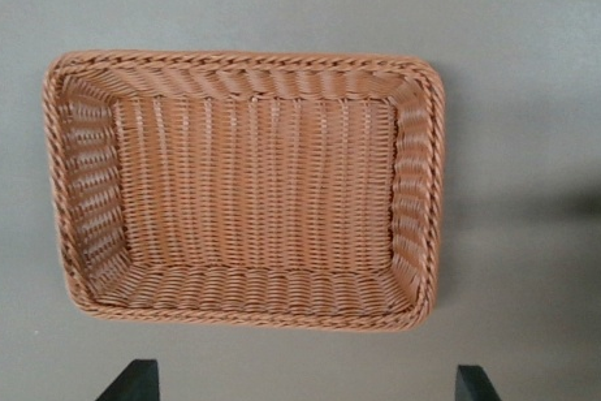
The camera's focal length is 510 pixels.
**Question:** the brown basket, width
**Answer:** 24.4 centimeters

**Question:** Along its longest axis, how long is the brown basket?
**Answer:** 34.7 centimeters

